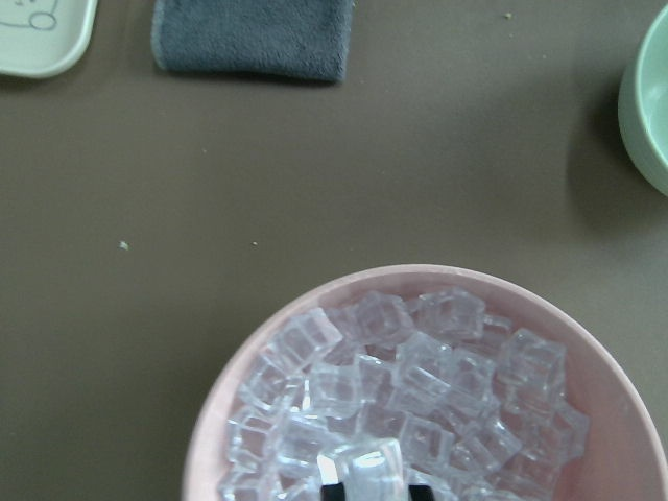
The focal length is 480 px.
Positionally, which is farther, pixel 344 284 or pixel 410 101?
pixel 410 101

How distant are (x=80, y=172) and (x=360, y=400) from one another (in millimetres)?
232

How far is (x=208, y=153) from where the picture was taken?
0.315 metres

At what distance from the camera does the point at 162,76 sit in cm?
32.0

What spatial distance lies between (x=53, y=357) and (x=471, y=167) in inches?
11.51

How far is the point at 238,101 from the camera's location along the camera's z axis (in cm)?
31.6

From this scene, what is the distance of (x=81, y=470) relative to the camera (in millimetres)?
301

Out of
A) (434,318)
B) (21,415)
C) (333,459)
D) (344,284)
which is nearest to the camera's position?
(333,459)

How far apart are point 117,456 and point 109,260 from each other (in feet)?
0.404

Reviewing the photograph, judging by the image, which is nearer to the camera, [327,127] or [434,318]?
[434,318]

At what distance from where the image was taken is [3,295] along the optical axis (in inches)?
12.28

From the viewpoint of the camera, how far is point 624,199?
0.301 m

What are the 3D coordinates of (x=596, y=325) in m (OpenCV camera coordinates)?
(0.160, 0.047, 0.296)

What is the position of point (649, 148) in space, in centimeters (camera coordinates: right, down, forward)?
(16.4, -5.2, 25.0)

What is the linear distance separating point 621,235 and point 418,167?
13.3 centimetres

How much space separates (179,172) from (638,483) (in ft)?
0.971

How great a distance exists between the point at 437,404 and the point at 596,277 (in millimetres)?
136

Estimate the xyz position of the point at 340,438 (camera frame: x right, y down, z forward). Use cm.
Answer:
(0.3, 9.6, 24.4)

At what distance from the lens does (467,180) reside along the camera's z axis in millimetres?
306

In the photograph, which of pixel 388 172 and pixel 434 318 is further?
pixel 388 172

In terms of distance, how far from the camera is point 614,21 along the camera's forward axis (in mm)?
310

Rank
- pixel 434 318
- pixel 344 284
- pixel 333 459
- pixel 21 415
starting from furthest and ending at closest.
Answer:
1. pixel 21 415
2. pixel 434 318
3. pixel 344 284
4. pixel 333 459

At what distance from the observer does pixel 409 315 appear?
23.6 cm
